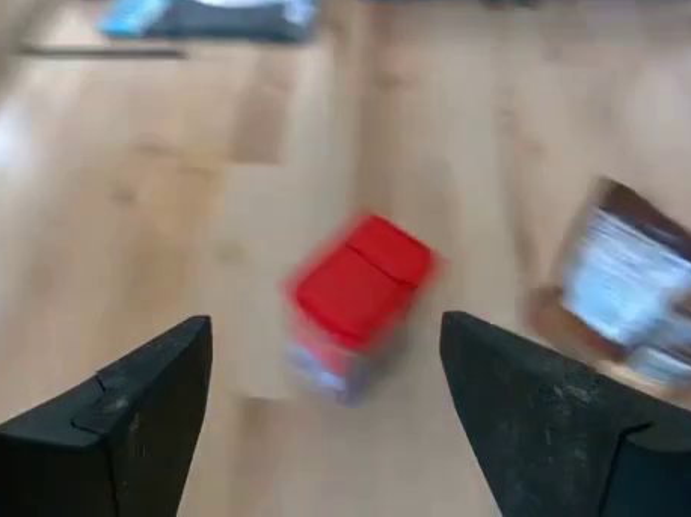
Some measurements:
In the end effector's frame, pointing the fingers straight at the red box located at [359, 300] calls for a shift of 2.6 cm right and 3.8 cm down.
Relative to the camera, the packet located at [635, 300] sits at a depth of 21.3 cm.
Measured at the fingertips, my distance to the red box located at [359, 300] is 10.8 cm.
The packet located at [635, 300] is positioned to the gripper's right.
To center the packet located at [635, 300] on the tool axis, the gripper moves 14.8 cm right and 3.8 cm down.
